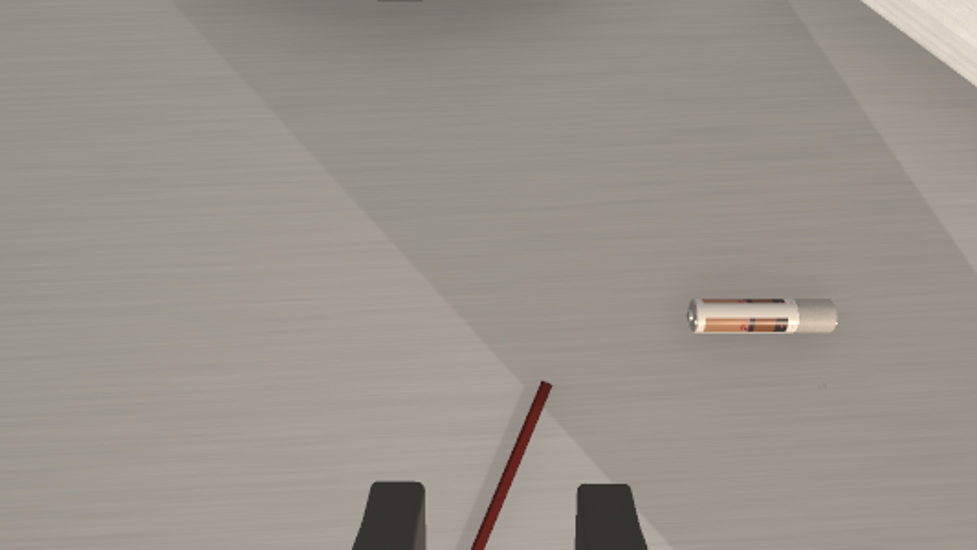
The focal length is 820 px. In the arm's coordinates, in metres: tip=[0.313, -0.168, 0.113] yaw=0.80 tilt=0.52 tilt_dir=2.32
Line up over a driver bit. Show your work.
Driver bit: at (497, 503)
Spot straight below the gripper: (490, 481)
Offset right in the picture ≈ 0.003 m
Offset up in the picture ≈ -0.006 m
Picture right, in the arm's axes = (cos(yaw), sin(yaw)) = (cos(0.80), sin(0.80)) = (0.697, 0.717)
Picture up, in the arm's axes = (-sin(yaw), cos(yaw)) = (-0.717, 0.697)
Move = offset right × picture right + offset up × picture up = 0.003 × (0.697, 0.717) + (-0.006) × (-0.717, 0.697) = (0.006, -0.002) m
New position = tip + move = (0.313, -0.168) + (0.006, -0.002) = (0.319, -0.170) m
Length of the move = √(0.006² + (-0.002)²) = 0.006 m
Lined up before moving (within 0.02 m)? 0.006 < 0.02, so yes
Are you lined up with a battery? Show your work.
Battery: at (761, 316)
Spot straight below the gripper: (490, 481)
Offset right in the picture ≈ 0.083 m
Offset up in the picture ≈ 0.050 m
Picture right, in the arm's axes = (cos(yaw), sin(yaw)) = (cos(0.80), sin(0.80)) = (0.697, 0.717)
Picture up, in the arm's axes = (-sin(yaw), cos(yaw)) = (-0.717, 0.697)
Move = offset right × picture right + offset up × picture up = 0.083 × (0.697, 0.717) + 0.050 × (-0.717, 0.697) = (0.022, 0.094) m
New position = tip + move = (0.313, -0.168) + (0.022, 0.094) = (0.335, -0.074) m
Length of the move = √(0.022² + 0.094²) = 0.097 m
Lined up (within 0.02 m)? 0.097 ≥ 0.02, so no
